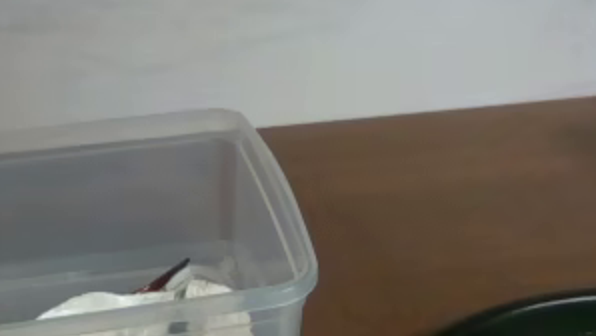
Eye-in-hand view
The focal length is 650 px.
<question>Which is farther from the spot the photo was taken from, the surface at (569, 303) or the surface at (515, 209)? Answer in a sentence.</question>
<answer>Looking at the surface at (569, 303) and the surface at (515, 209), the one further back is the surface at (515, 209).</answer>
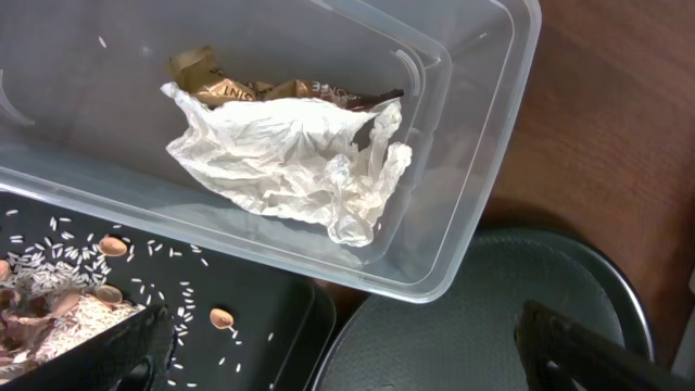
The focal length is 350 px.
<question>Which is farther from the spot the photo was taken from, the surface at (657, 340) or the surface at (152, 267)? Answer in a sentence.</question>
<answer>Looking at the surface at (657, 340) and the surface at (152, 267), the one further back is the surface at (657, 340).</answer>
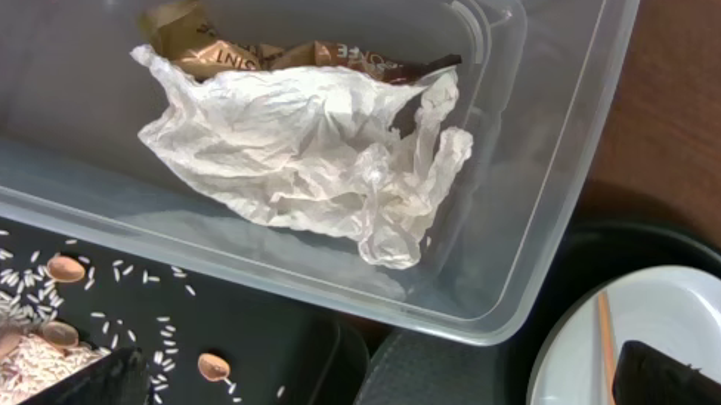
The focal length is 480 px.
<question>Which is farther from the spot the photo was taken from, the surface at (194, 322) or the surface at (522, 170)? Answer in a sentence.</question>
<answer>Looking at the surface at (194, 322) and the surface at (522, 170), the one further back is the surface at (194, 322).</answer>
